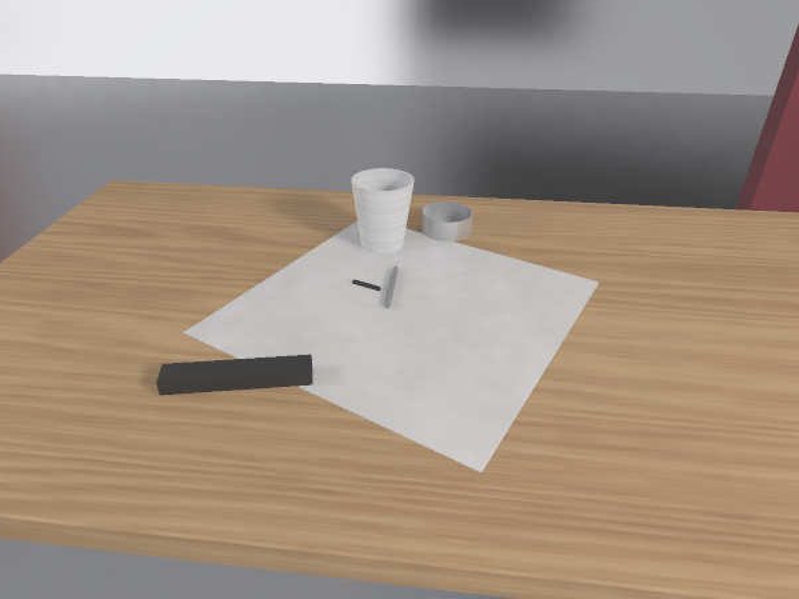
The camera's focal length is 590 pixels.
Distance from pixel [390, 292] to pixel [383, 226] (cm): 10
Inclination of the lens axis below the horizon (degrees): 33
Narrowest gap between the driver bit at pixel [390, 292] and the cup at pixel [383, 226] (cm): 4
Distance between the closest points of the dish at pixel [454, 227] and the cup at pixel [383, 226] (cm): 3
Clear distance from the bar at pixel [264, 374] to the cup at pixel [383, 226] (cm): 23
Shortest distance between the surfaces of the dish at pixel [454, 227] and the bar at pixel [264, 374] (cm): 30
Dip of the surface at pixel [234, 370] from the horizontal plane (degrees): 1
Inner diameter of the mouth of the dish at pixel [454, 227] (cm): 7
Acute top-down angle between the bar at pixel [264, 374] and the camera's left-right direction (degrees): 8
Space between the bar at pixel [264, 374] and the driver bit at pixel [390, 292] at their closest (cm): 12
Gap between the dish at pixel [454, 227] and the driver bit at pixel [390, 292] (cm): 10
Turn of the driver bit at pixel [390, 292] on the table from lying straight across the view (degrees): 84
